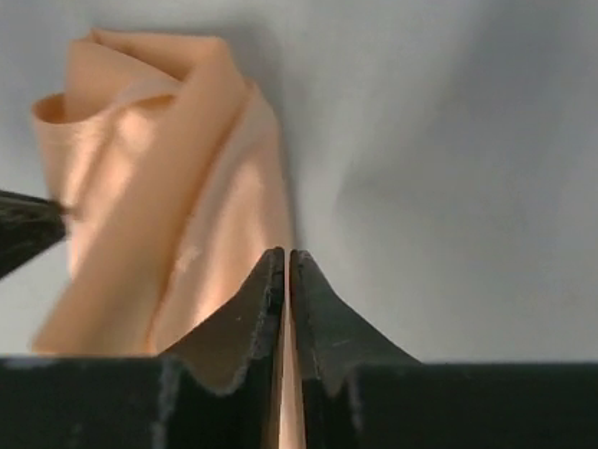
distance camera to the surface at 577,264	15 centimeters
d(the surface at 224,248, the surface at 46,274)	12 centimeters
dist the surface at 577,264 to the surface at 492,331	3 centimeters
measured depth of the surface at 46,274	26 centimeters
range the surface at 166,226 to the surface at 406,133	8 centimeters
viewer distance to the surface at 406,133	16 centimeters
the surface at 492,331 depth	17 centimeters
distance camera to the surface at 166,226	18 centimeters
